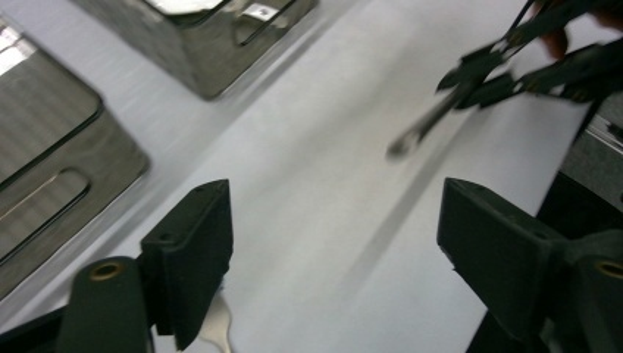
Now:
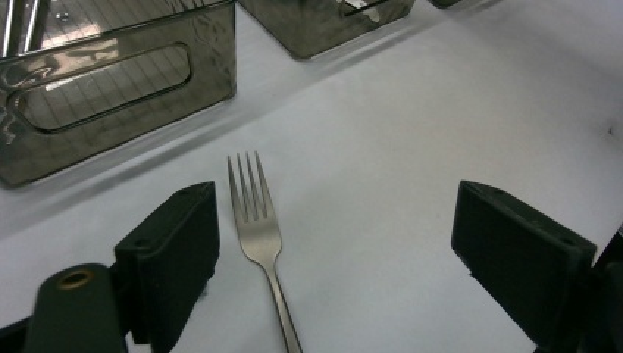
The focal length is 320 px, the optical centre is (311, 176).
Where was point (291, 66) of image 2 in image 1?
[202, 110]
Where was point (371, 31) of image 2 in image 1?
[280, 38]
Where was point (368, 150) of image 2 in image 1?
[297, 189]
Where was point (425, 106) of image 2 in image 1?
[349, 118]
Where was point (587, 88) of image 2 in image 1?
hidden
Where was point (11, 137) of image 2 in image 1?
out of view
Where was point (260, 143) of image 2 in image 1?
hidden
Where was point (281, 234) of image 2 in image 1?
[228, 304]
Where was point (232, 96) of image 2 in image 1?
[149, 166]
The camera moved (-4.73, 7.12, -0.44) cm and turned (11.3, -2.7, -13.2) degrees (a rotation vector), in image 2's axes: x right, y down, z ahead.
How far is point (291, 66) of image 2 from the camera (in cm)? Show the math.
Same point in image 1: (202, 110)
Lens distortion: small
Corrected for the turn = (202, 110) rotated by (-11.3, 2.7, 13.2) degrees = (231, 154)
Disparity in y = 154 - 66 = 88 px
Pixels from centre = 154 - 176 = -22 px
Depth = (focal length * move down - pixels from centre * move ahead) / disparity = (320 * 7.12 - (-22) * (-0.44)) / 88 = (2278.4 - 9.68) / 88 = 2268.72 / 88 = 25.8 cm
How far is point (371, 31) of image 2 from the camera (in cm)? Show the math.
Same point in image 1: (280, 38)
Lens distortion: small
Corrected for the turn = (280, 38) rotated by (-11.3, 2.7, 13.2) degrees = (320, 106)
Disparity in y = 106 - 31 = 75 px
Pixels from centre = 106 - 176 = -70 px
Depth = (focal length * move down - pixels from centre * move ahead) / disparity = (320 * 7.12 - (-70) * (-0.44)) / 75 = (2278.4 - 30.8) / 75 = 2247.6 / 75 = 30.0 cm
